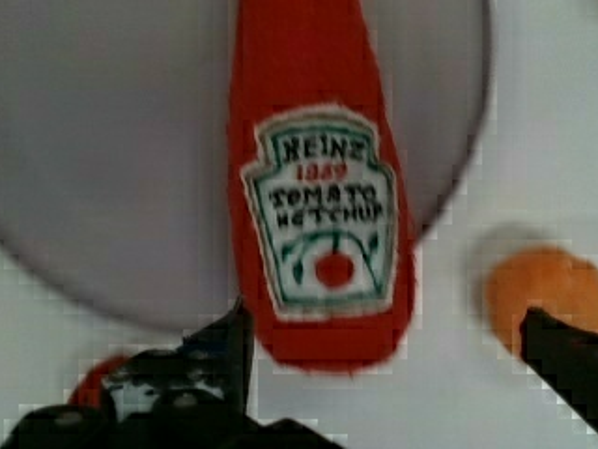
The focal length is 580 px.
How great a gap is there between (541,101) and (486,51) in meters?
0.033

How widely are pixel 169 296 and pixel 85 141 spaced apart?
0.077 meters

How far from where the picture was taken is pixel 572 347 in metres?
0.148

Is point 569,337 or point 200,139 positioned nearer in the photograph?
point 569,337

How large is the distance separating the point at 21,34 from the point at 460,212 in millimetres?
207

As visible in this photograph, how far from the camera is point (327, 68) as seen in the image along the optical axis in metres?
0.211

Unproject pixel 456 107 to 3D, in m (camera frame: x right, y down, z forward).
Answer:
(0.070, -0.052, 0.259)

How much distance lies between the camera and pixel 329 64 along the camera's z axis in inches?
8.32

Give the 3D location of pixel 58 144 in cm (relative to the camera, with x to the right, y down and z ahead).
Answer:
(-10.5, -3.5, 24.7)

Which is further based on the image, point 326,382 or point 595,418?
point 326,382

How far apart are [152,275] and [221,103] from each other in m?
0.081

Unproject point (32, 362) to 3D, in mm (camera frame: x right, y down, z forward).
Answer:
(-117, 60, 250)

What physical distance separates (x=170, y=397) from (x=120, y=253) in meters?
0.157

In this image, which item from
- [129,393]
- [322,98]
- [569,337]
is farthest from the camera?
[322,98]

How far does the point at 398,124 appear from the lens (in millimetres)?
254

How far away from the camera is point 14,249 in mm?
248

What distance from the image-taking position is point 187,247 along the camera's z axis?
0.251 m

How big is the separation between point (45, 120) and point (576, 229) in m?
0.237

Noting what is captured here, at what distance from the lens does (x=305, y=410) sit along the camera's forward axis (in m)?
0.254

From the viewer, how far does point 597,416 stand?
13.8cm

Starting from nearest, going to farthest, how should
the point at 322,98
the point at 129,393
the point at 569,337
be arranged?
the point at 129,393 < the point at 569,337 < the point at 322,98

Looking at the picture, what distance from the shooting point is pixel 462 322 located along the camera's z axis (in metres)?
0.257

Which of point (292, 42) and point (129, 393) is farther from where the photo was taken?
point (292, 42)
